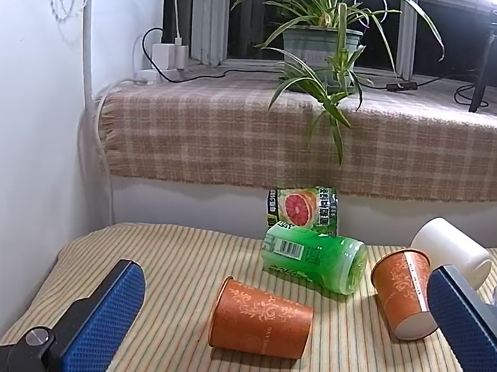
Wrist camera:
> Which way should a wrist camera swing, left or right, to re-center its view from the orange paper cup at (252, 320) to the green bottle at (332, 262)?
Right
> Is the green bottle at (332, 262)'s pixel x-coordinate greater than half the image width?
Yes
